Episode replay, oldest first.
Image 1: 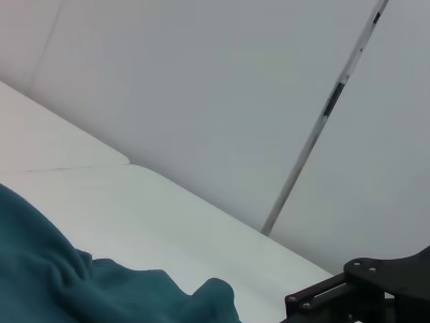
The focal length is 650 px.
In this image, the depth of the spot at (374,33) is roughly 72.4 centimeters.
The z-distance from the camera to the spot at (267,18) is 77.3 centimeters.
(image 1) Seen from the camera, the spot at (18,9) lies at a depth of 90.9 centimeters.
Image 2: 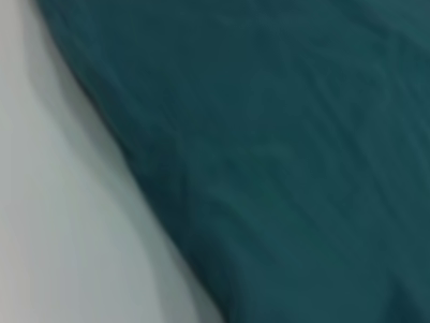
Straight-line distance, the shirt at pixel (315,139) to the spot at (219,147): 7.5 centimeters.
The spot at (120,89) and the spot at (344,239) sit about 12.3 centimeters from each other.
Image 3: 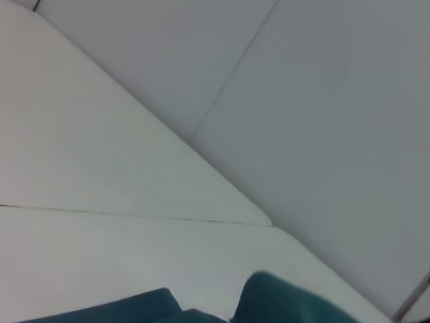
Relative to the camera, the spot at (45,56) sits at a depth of 91.1 centimeters.
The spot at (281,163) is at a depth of 88.1 centimeters.
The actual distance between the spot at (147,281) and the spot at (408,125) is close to 43.5 centimeters.
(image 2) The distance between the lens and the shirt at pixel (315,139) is 35.4 centimeters.
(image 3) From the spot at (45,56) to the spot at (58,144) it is 31.0 centimeters.
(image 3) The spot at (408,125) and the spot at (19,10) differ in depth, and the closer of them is the spot at (408,125).
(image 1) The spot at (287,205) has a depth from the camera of 78.4 centimeters.
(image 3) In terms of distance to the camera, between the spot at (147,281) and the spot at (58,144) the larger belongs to the spot at (58,144).
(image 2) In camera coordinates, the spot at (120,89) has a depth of 29.7 centimeters.
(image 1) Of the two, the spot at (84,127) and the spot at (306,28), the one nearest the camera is the spot at (306,28).
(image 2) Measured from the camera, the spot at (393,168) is 37.4 centimeters away.
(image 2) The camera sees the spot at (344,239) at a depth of 29.8 centimeters.
